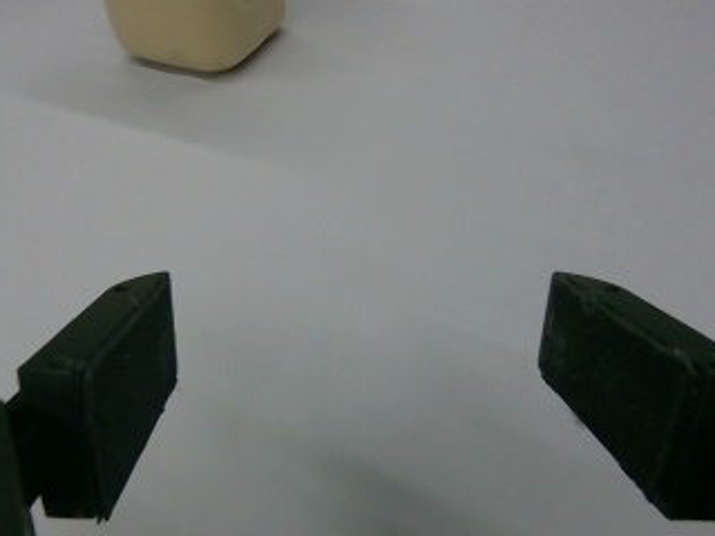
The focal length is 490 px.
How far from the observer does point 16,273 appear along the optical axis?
0.173 meters

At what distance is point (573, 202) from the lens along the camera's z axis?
0.202 metres

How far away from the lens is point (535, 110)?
244mm

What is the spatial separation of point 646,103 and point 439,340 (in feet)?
0.586

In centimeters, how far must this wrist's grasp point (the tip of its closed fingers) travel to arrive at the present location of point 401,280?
6.4

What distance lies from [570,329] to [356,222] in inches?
4.40

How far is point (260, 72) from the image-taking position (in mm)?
267

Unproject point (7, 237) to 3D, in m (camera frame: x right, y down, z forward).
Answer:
(-0.142, -0.012, 0.185)

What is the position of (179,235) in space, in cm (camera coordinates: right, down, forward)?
(-7.0, -1.3, 18.7)

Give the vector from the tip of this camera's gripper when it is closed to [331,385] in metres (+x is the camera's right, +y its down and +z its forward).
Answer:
(-0.007, 0.029, 0.036)

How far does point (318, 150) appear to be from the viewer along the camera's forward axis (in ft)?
0.729

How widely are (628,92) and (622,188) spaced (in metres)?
0.078

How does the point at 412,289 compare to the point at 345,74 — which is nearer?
the point at 412,289

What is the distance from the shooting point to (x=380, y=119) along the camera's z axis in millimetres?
239

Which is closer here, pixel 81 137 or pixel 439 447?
pixel 439 447

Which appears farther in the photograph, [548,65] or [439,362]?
[548,65]

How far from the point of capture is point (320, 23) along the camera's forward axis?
1.008 ft

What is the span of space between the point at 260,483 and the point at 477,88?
0.217m

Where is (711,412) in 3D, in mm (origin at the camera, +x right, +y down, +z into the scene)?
(47, 19, 69)

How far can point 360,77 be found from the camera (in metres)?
0.265

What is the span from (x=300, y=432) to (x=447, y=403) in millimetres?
44

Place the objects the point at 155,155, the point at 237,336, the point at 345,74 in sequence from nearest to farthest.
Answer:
the point at 237,336, the point at 155,155, the point at 345,74

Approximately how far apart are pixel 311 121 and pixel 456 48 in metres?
0.108

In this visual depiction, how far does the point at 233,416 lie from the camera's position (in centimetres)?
14.1

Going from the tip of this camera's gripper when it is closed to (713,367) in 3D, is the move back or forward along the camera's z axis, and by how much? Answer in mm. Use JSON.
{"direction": "back", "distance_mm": 44}

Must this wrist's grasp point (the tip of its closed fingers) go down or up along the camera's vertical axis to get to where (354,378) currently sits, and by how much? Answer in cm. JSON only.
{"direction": "down", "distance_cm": 2.8}

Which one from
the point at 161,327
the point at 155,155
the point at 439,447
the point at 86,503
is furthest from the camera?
the point at 155,155
